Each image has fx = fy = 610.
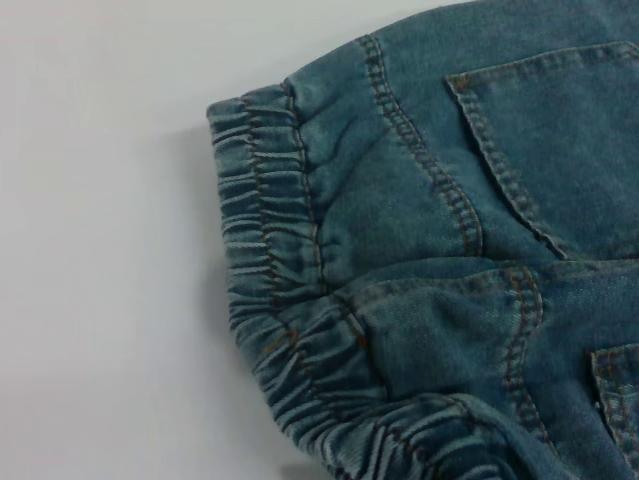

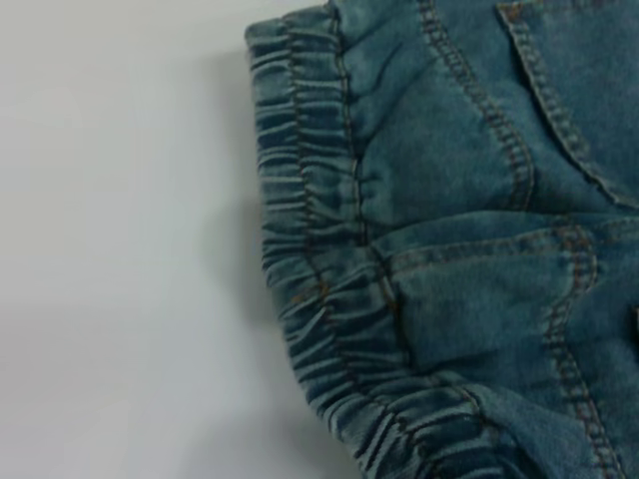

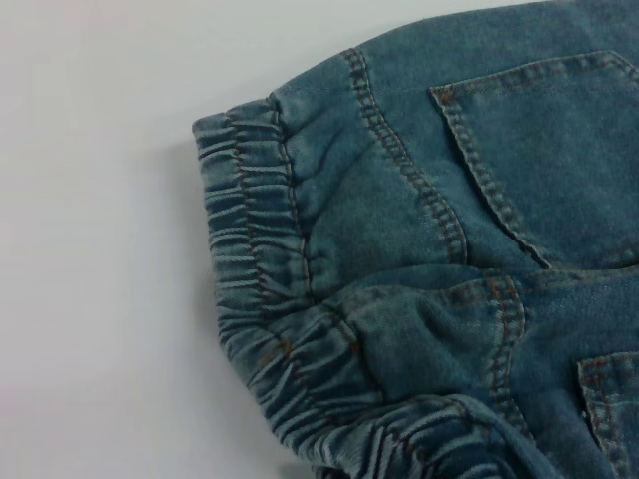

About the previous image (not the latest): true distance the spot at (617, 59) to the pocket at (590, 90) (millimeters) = 27
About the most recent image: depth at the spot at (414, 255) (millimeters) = 271
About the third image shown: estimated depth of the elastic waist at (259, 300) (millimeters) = 270
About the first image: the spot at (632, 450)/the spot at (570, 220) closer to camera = spot at (632, 450)
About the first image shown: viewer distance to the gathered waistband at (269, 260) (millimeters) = 273
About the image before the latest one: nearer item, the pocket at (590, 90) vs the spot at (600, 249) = spot at (600, 249)
